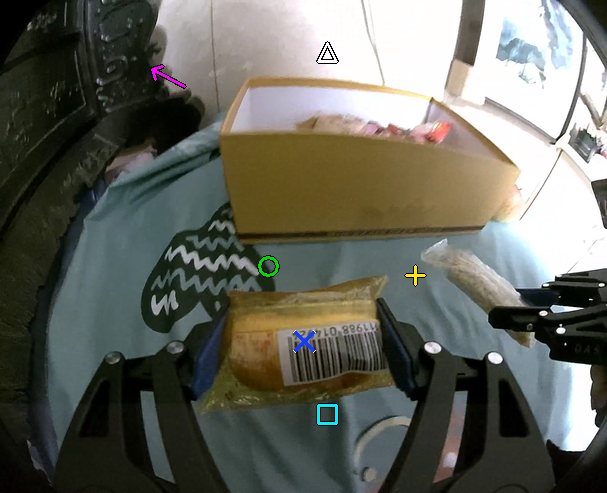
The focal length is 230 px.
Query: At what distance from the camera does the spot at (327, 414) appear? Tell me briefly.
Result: Its depth is about 139 mm.
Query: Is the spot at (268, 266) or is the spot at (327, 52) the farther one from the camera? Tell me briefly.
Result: The spot at (327, 52) sits farther back.
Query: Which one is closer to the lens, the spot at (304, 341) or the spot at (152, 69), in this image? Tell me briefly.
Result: Closer: the spot at (304, 341)
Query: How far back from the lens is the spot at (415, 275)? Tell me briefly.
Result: Estimated at 221 mm.
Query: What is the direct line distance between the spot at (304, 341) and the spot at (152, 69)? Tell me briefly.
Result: 394 mm
